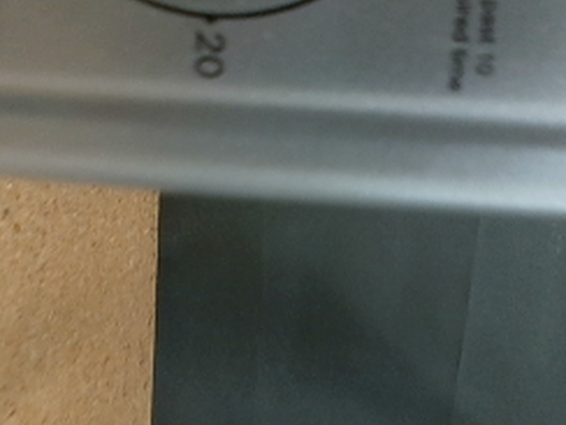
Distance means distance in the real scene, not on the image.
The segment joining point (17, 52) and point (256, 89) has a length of 2.3 centimeters.
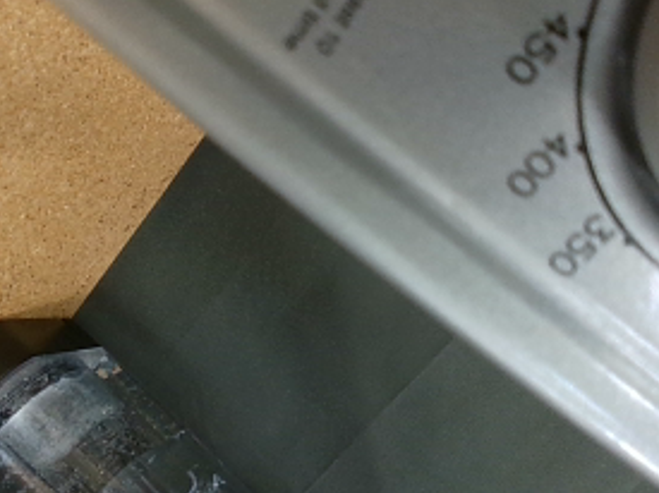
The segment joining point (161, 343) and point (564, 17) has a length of 46.7 centimeters.
